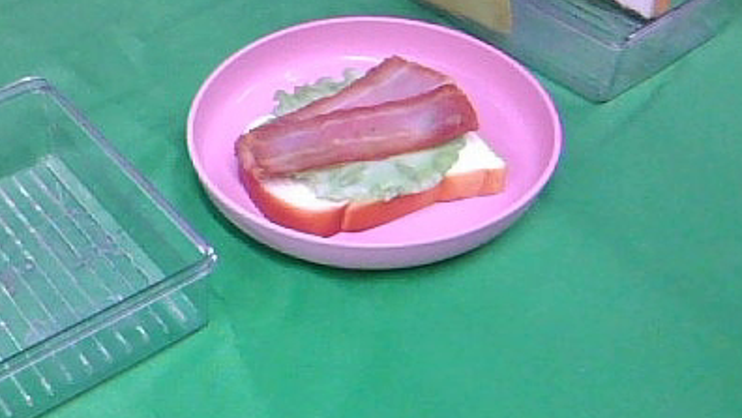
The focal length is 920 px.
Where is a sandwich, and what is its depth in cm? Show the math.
Location: (353, 152)
Edge pixels: (243, 181), (476, 115)
Apparent size = sqrt((476 - 243)**2 + (181 - 115)**2) = 242 px
Physical size ~ 13.7 cm
Depth = focal length * physical size / apparent size = 920 * 13.7 / 242 = 52.1 cm
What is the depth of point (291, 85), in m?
0.585
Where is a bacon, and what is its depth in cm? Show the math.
Location: (424, 120)
Edge pixels: (238, 158), (472, 108)
Apparent size = sqrt((472 - 238)**2 + (158 - 108)**2) = 239 px
Physical size ~ 13.6 cm
Depth = focal length * physical size / apparent size = 920 * 13.6 / 239 = 52.4 cm
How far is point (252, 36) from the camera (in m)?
0.646
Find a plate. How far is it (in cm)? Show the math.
Location: (519, 117)
Edge pixels: (188, 143), (561, 143)
Apparent size = 561 - 188 = 373 px
Physical size ~ 20.7 cm
Depth = focal length * physical size / apparent size = 920 * 20.7 / 373 = 51.1 cm
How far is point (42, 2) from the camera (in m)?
0.685
